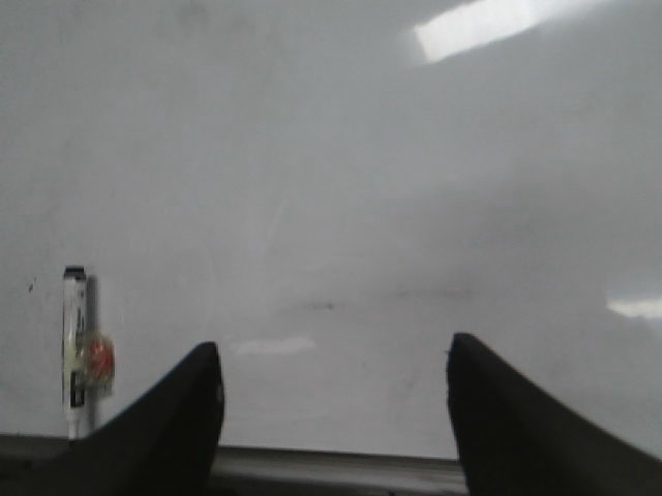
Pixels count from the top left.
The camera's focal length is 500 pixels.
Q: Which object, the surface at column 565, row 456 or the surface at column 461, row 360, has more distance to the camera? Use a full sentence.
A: Ranking the surface at column 565, row 456 and the surface at column 461, row 360 by depth, the farther comes out as the surface at column 461, row 360.
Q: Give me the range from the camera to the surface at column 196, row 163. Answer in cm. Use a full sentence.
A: From where the picture was taken, the surface at column 196, row 163 is about 36.3 centimeters away.
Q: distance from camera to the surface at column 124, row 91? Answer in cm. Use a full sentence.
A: The distance between the lens and the surface at column 124, row 91 is 39.6 centimeters.
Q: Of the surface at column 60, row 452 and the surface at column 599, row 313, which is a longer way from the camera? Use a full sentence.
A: Ranking the surface at column 60, row 452 and the surface at column 599, row 313 by depth, the farther comes out as the surface at column 60, row 452.
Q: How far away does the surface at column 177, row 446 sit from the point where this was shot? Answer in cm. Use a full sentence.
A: The z-distance from the camera to the surface at column 177, row 446 is 8.7 centimeters.
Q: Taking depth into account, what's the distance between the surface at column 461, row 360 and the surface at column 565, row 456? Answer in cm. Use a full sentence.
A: A straight line from the surface at column 461, row 360 to the surface at column 565, row 456 would be 3.6 centimeters long.
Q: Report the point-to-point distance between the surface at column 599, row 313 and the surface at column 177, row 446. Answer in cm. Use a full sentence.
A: The estimated distance from the surface at column 177, row 446 to the surface at column 599, row 313 is 22.8 centimeters.
